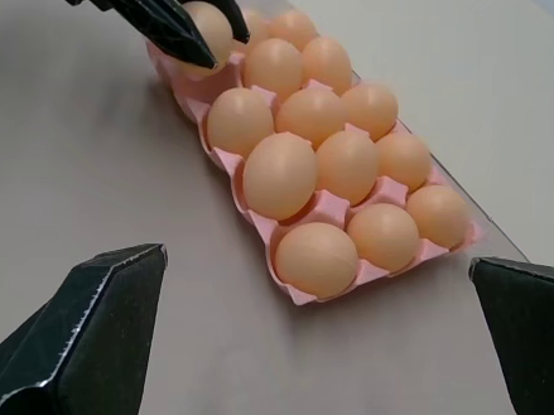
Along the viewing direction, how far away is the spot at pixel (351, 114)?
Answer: 33.4cm.
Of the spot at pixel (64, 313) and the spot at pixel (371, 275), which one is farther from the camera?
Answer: The spot at pixel (371, 275).
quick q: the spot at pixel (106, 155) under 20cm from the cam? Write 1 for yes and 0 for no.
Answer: 0
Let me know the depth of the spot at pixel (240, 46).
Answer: 34.7cm.
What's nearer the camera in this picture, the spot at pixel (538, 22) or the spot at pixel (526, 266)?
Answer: The spot at pixel (526, 266).
